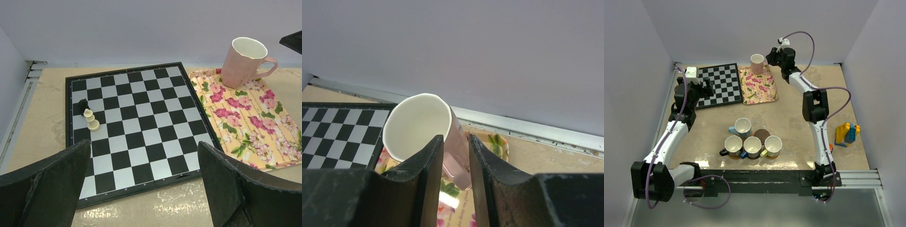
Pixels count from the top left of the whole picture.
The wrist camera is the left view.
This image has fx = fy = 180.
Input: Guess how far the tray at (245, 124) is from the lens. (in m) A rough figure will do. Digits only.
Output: 0.45
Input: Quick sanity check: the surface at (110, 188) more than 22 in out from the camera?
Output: No.
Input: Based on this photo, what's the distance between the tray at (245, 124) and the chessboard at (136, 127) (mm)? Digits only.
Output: 263
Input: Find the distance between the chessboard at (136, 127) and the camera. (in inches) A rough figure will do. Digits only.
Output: 16
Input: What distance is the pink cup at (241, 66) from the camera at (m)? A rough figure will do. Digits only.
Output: 0.43
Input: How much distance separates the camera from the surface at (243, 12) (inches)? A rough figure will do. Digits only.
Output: 18
